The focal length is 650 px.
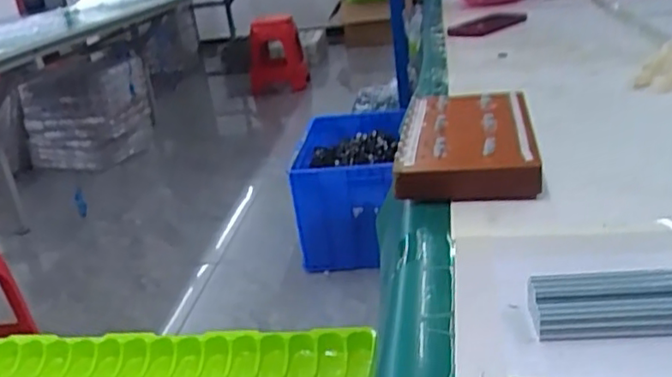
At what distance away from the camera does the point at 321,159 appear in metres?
2.51

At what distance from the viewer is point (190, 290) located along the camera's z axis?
236.2cm

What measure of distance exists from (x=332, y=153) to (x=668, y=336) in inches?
84.90

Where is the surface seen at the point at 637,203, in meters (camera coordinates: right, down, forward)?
(0.222, 0.011, 0.479)

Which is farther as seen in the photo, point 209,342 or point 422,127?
point 209,342

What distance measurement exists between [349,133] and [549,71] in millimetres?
1606

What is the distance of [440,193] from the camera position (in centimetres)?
52.7

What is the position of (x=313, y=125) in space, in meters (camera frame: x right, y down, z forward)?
(-0.086, -0.240, 2.473)

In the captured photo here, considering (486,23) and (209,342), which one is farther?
(486,23)

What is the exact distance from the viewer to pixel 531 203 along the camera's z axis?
1.676ft

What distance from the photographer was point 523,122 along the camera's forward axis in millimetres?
610

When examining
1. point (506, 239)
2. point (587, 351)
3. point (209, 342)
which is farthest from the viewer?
point (209, 342)

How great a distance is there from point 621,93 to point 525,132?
0.712ft

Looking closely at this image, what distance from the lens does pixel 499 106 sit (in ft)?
2.11

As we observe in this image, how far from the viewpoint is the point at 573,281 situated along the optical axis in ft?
1.19

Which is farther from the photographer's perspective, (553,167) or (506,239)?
(553,167)

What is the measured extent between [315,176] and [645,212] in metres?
1.72

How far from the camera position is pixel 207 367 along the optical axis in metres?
0.72

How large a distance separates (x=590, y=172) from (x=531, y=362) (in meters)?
0.24

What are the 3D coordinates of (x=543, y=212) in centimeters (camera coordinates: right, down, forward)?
(15.7, 1.9, 49.2)

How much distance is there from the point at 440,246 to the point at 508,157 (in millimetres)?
112

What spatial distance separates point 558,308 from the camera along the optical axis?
35.7cm

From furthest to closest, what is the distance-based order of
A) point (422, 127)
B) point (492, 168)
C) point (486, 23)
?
point (486, 23), point (422, 127), point (492, 168)
